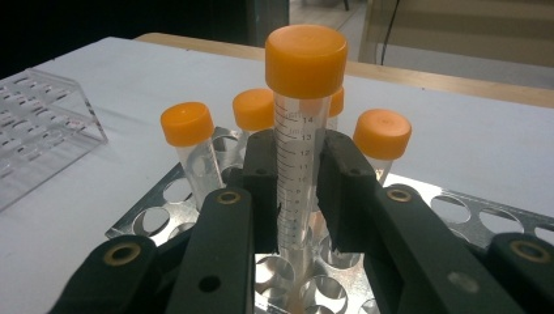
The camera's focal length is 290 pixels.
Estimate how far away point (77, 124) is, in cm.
28.6
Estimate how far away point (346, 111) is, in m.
0.355
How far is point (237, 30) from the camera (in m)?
1.530
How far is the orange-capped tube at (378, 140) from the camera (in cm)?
10.5
